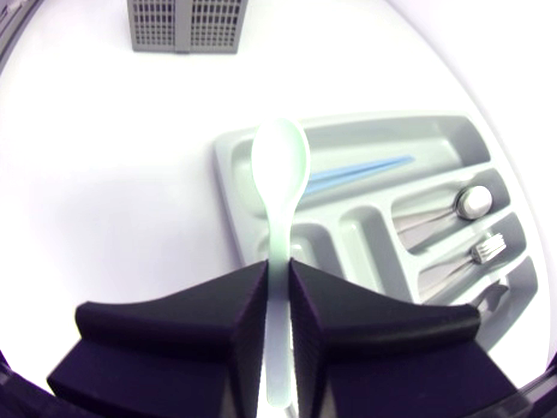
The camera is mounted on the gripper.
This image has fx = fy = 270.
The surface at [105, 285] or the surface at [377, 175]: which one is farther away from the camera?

Between the surface at [377, 175] and the surface at [105, 285], the one that lies farther from the camera is the surface at [377, 175].

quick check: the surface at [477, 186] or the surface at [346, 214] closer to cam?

Between the surface at [346, 214] and the surface at [477, 186], the nearer to the camera turns out to be the surface at [346, 214].

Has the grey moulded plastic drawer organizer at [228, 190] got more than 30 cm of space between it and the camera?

nope

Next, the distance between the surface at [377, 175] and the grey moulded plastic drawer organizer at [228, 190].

The distance from the surface at [377, 175] to the grey moulded plastic drawer organizer at [228, 190] is 17.0 cm.

